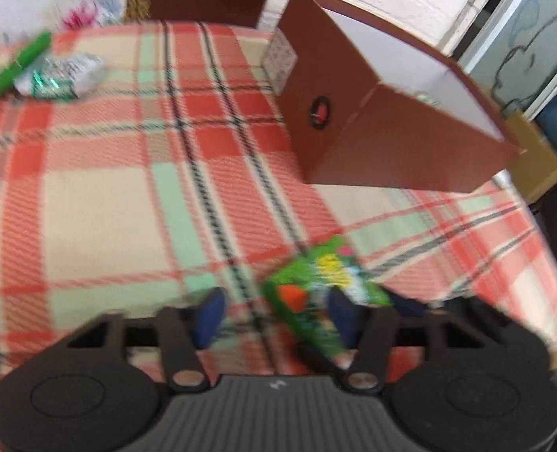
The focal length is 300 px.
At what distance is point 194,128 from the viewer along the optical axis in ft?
0.738

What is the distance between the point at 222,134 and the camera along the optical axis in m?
0.232

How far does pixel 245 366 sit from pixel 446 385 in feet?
0.369

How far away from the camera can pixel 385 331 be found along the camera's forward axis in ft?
0.265

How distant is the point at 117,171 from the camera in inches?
7.01

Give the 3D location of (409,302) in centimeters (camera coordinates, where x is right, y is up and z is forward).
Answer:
(8.3, -4.8, 17.0)

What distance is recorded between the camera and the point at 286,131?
0.856 ft

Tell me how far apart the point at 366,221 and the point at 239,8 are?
0.361 m

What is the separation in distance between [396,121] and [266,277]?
0.445 ft

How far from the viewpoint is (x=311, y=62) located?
0.700ft

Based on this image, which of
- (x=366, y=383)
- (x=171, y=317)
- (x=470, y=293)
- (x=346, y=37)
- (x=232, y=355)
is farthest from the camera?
(x=470, y=293)

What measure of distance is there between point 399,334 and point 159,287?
0.403 ft

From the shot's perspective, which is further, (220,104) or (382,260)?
(220,104)

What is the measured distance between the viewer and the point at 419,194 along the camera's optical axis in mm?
294

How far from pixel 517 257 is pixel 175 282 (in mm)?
425

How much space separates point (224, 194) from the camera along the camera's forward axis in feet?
0.657

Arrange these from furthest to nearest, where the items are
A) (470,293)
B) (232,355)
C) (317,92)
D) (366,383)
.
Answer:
(470,293) → (317,92) → (232,355) → (366,383)

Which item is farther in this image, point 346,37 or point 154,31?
point 154,31

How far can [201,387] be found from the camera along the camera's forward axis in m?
0.058

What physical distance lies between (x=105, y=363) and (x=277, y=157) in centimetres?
20.5

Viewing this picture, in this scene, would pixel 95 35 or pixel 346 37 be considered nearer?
pixel 346 37

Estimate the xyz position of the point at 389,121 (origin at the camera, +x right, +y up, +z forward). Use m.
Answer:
(0.075, 0.071, 0.181)

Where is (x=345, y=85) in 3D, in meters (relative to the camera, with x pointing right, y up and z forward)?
(0.045, 0.095, 0.179)
